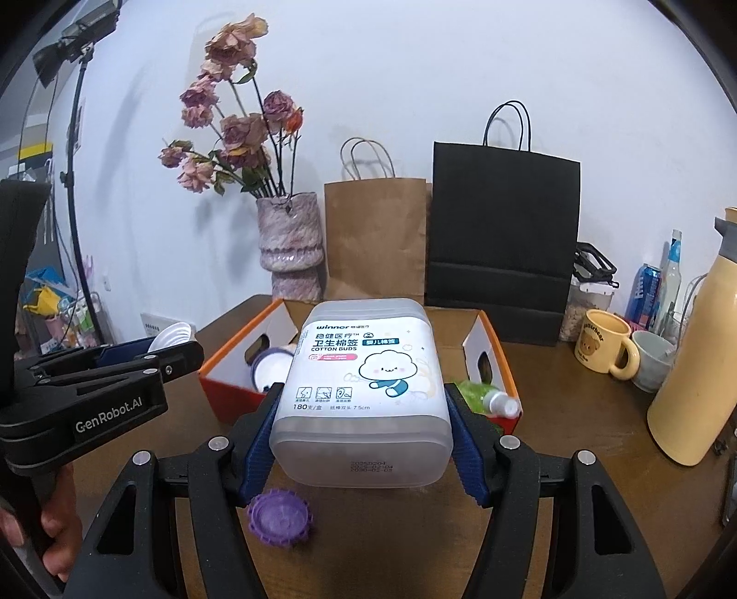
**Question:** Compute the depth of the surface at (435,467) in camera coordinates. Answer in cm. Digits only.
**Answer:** 8.8

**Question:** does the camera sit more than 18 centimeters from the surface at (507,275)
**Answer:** yes

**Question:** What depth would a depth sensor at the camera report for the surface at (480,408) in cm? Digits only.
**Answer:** 23.6

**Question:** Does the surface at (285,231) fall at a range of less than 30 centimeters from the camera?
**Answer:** no

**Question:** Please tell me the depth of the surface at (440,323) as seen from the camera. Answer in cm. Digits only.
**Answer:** 42.5

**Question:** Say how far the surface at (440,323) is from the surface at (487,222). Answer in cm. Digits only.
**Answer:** 17.7

